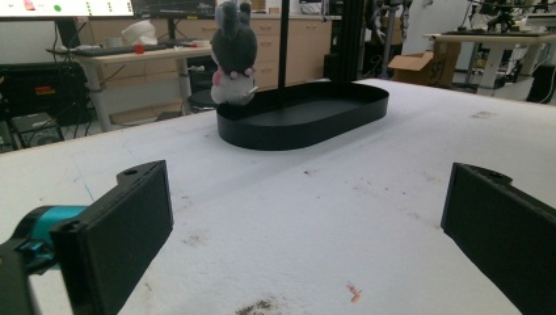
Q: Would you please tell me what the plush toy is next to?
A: A black oval tray
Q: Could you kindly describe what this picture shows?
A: Two black gripper fingers face a scuffed white table with a grey plush toy at the edge of a black oval tray, with a cluttered workspace of desks and drawers behind.
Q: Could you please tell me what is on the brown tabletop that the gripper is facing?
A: The tabletop is actually white, and a black oval tray and a grey plush toy can be seen there.
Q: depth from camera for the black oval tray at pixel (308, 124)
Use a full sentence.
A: The depth of the black oval tray at pixel (308, 124) is 12.8 inches.
